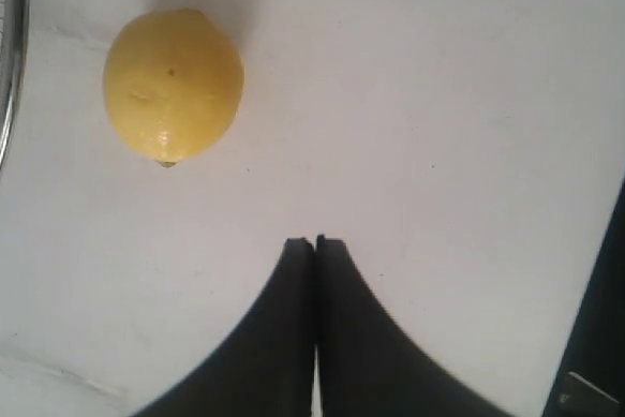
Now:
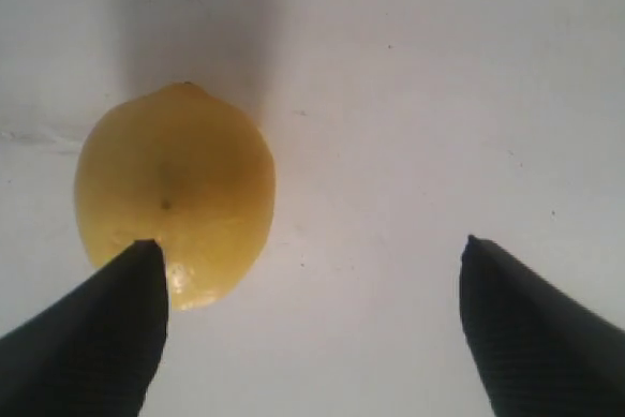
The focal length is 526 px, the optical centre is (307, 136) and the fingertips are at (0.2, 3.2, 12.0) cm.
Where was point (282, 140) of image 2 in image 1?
[253, 73]
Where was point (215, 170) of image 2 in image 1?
[207, 60]
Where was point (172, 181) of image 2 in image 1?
[177, 60]
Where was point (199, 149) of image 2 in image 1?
[199, 44]
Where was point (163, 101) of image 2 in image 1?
[179, 12]
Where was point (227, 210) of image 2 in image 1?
[210, 89]
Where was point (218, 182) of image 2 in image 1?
[207, 68]
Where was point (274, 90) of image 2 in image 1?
[254, 35]
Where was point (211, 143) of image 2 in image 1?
[207, 43]
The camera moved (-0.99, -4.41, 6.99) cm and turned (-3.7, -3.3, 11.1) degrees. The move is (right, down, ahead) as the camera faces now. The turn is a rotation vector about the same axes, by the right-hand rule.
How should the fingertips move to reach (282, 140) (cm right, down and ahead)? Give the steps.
Match in image 1: (253, 73)
Lens distortion: small
With the camera's turn undone = (253, 73) rotated by (3.7, 3.3, -11.1) degrees = (268, 48)
Shift in y = 48 − 140 = -92 px
Pixels from centre = 48 − 136 = -88 px
Depth = (focal length × move down − pixels from centre × move ahead) / shift = (526 × (-4.41) − (-88) × 6.99) / (-92) = (-2319.66 − (-615.12)) / (-92) = -1704.54 / (-92) = 18.5 cm
Right of the camera = (x − centre x) × depth / focal length = (282 − 307) × 18.5 / 526 = -0.9 cm
Down from the camera = (y − centre y) × depth / focal length = (140 − 136) × 18.5 / 526 = 0.1 cm
From the fingertips = (right, down, depth) − fingertips = (-0.9, 0.1, 18.5) − (0.2, 3.2, 12.0) = (-1.1, -3.1, 6.5) cm
If I closed now, would that point be between the fingertips? no
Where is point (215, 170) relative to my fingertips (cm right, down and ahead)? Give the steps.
Match in image 1: (207, 60)
Lens distortion: small
With the camera's turn undone = (207, 60) rotated by (3.7, 3.3, -11.1) degrees = (221, 44)
Shift in y = 44 − 170 = -126 px
Pixels from centre = 44 − 136 = -92 px
Depth = (focal length × move down − pixels from centre × move ahead) / shift = (526 × (-4.41) − (-92) × 6.99) / (-126) = (-2319.66 − (-643.08)) / (-126) = -1676.58 / (-126) = 13.3 cm
Right of the camera = (x − centre x) × depth / focal length = (215 − 307) × 13.3 / 526 = -2.3 cm
Down from the camera = (y − centre y) × depth / focal length = (170 − 136) × 13.3 / 526 = 0.9 cm
From the fingertips = (right, down, depth) − fingertips = (-2.3, 0.9, 13.3) − (0.2, 3.2, 12.0) = (-2.5, -2.3, 1.3) cm
If I closed now, would that point be between the fingertips? no
